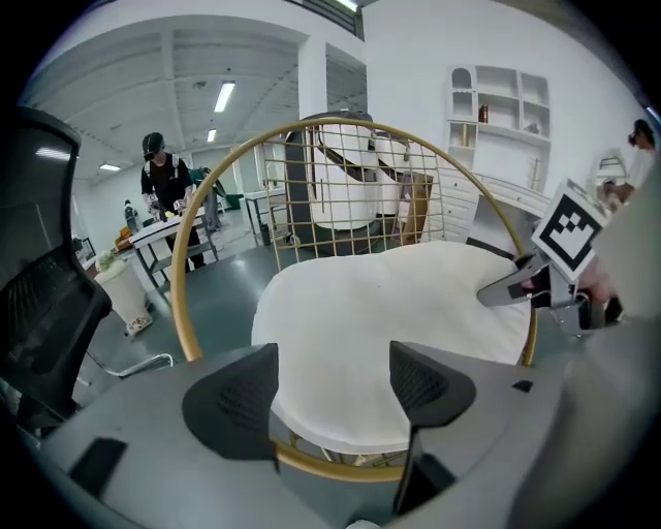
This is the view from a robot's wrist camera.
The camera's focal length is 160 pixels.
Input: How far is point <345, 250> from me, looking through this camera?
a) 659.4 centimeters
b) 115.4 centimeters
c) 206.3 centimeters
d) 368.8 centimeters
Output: b)
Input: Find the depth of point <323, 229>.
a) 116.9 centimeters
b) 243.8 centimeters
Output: a)
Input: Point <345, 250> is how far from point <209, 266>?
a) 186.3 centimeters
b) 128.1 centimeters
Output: b)
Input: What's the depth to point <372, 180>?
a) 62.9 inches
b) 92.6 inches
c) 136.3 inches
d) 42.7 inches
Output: d)
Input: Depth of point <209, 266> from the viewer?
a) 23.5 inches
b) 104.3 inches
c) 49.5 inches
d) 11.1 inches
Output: c)
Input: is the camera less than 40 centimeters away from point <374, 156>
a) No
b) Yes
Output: a)
